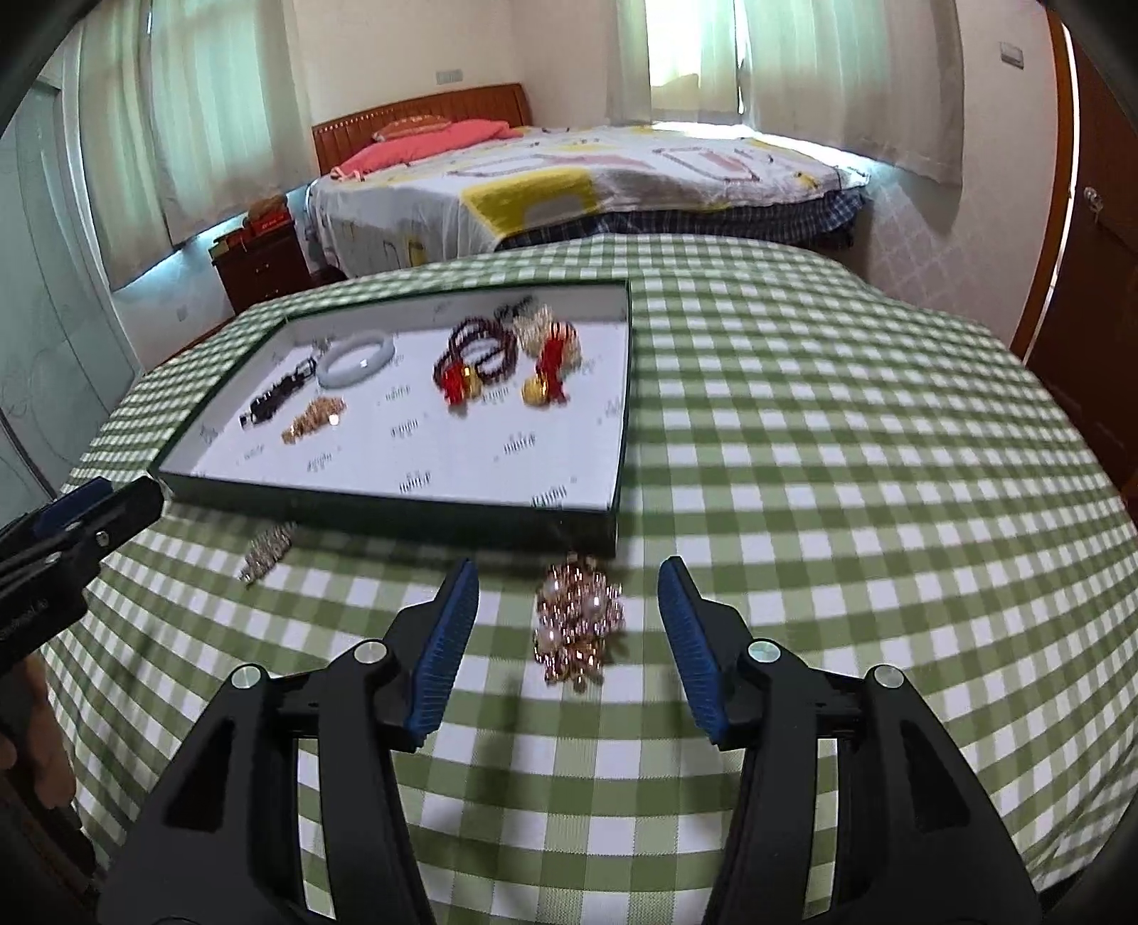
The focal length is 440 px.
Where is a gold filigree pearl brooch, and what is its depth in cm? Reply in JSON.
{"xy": [578, 605], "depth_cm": 15.1}
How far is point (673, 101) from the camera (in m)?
1.37
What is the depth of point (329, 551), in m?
0.19
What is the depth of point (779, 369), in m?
0.27
